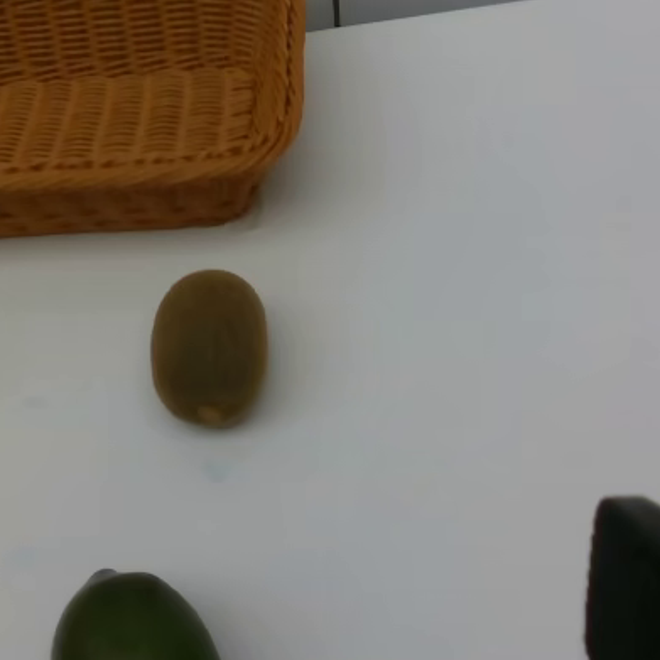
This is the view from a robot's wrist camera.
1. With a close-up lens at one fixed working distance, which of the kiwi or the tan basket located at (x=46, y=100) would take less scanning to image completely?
the kiwi
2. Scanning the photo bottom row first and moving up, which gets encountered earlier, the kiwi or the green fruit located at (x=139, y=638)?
the green fruit
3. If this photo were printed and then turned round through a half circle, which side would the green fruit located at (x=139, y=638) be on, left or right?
right
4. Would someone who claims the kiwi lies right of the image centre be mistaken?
yes
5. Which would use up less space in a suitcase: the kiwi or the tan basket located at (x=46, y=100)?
the kiwi
